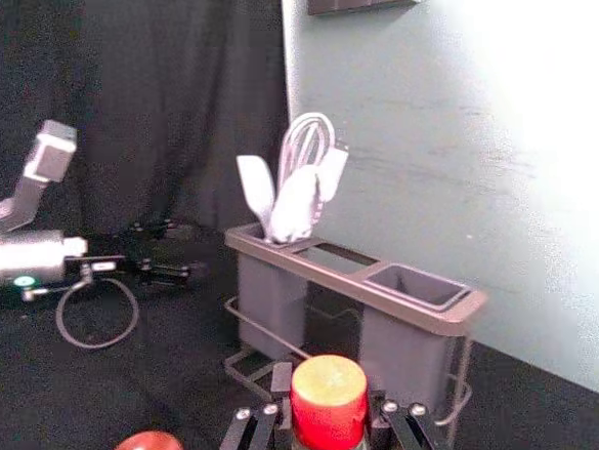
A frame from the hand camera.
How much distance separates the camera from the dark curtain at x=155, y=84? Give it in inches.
33.8
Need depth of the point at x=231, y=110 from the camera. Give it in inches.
38.5
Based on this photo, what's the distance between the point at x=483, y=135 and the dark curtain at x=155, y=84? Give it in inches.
26.5
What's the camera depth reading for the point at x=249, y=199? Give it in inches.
15.8
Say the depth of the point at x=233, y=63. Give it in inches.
37.6
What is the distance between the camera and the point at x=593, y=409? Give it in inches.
16.2
